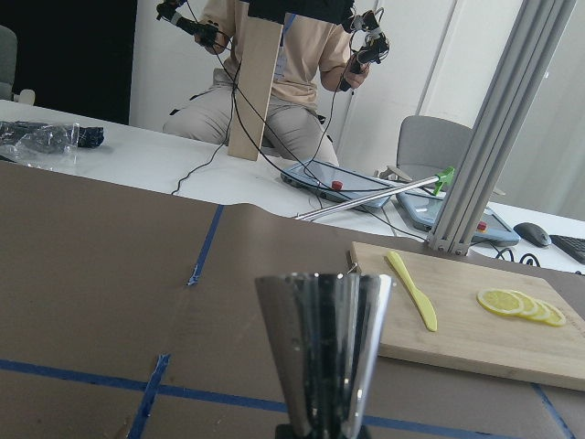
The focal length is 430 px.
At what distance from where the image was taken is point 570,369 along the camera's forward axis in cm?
48.7

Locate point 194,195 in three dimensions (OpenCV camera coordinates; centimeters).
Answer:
(-22.9, -6.2, 98.7)

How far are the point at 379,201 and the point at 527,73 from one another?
1.808ft

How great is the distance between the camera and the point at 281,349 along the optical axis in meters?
0.129

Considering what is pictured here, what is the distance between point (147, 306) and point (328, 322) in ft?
1.222

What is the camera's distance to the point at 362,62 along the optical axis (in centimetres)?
126.4

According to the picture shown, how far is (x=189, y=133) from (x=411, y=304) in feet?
3.517

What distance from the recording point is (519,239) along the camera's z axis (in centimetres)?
111.4

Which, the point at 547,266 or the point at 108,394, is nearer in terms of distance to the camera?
the point at 108,394

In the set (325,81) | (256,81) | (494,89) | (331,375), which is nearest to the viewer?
(331,375)

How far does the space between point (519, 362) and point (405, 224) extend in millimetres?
647

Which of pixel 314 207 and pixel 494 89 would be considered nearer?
pixel 494 89

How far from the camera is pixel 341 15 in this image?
1.145 meters

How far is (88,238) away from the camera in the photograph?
1.775 feet

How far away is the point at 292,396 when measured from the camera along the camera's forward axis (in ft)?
0.417

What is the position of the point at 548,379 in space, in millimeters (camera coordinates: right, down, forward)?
(286, 176, 473)

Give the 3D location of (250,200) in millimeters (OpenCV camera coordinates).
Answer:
(-102, -51, 1029)

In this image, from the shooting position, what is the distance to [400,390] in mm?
422

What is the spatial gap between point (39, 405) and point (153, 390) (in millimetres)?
83

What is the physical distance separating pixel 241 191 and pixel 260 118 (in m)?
0.296

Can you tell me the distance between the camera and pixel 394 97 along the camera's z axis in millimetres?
2518

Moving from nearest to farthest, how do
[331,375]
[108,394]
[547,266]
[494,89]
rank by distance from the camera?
1. [331,375]
2. [108,394]
3. [494,89]
4. [547,266]

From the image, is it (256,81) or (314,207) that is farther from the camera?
(256,81)
